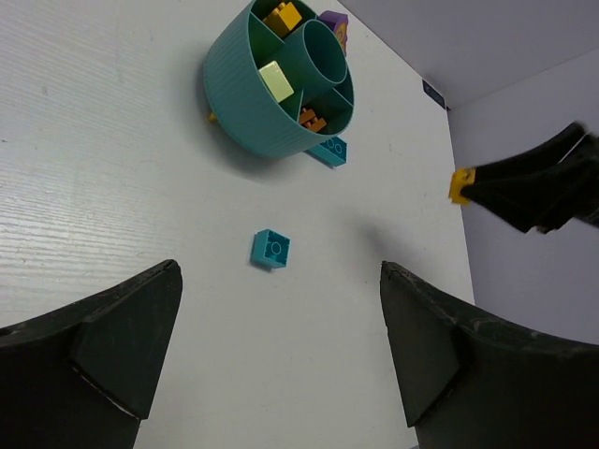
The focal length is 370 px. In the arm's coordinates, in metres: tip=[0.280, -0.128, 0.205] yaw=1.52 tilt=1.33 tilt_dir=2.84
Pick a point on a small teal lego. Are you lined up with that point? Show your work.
Small teal lego: pixel (271, 245)
Going straight down, the gripper lands at: (107, 309)
Error right in the picture: about 0.142 m
Error up in the picture: about 0.076 m
Picture right, in the arm's axes = (cos(yaw), sin(yaw)) = (cos(1.52), sin(1.52)) = (0.051, 0.999)
Picture up, in the arm's axes = (-sin(yaw), cos(yaw)) = (-0.999, 0.051)
Move = error right * picture right + error up * picture up = 0.142 * (0.051, 0.999) + 0.076 * (-0.999, 0.051) = (-0.069, 0.146) m
Target = tip + move = (0.280, -0.128) + (-0.069, 0.146) = (0.211, 0.018) m
Length of the move = sqrt((-0.069)^2 + 0.146^2) = 0.161 m
Lined up (within 0.02 m)? 0.161 >= 0.02, so no
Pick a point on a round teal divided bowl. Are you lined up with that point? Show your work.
Round teal divided bowl: pixel (260, 123)
Going straight down, the gripper lands at: (107, 309)
Error right in the picture: about 0.082 m
Error up in the picture: about 0.170 m
Picture right, in the arm's axes = (cos(yaw), sin(yaw)) = (cos(1.52), sin(1.52)) = (0.051, 0.999)
Picture up, in the arm's axes = (-sin(yaw), cos(yaw)) = (-0.999, 0.051)
Move = error right * picture right + error up * picture up = 0.082 * (0.051, 0.999) + 0.170 * (-0.999, 0.051) = (-0.166, 0.091) m
Target = tip + move = (0.280, -0.128) + (-0.166, 0.091) = (0.114, -0.037) m
Length of the move = sqrt((-0.166)^2 + 0.091^2) = 0.189 m
Lined up (within 0.02 m)? 0.189 >= 0.02, so no
